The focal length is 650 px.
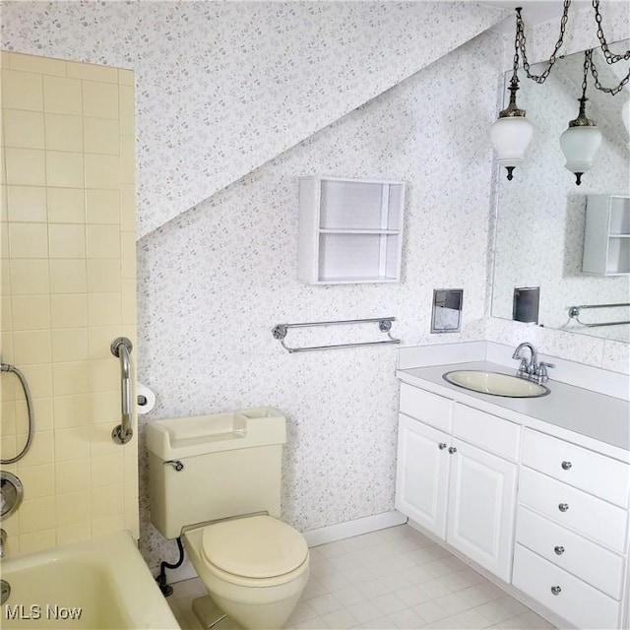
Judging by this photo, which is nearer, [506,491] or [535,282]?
[506,491]

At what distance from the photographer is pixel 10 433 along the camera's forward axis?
204 cm

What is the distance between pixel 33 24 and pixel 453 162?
1.91 meters

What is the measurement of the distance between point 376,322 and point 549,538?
1.19 meters

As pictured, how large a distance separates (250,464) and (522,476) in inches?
41.2

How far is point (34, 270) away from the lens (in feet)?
6.60

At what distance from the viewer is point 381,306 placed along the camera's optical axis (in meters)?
3.07

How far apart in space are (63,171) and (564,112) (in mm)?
2111

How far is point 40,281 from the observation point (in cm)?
203

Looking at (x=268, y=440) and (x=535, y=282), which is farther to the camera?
(x=535, y=282)

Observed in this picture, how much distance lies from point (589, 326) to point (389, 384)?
935 mm

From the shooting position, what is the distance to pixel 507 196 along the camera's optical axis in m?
3.21

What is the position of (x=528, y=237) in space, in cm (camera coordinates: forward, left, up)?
(312, -102, 37)

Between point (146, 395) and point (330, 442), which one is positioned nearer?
point (146, 395)

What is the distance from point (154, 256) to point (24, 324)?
2.06 feet

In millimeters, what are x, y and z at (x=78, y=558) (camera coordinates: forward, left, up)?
(2078, 754, -776)

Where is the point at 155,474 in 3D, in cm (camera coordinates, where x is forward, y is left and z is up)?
(252, 62, -62)

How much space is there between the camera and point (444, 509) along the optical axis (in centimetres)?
286

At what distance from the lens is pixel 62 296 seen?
207cm

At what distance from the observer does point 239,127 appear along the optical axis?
2.40 metres

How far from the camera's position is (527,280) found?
10.2 ft
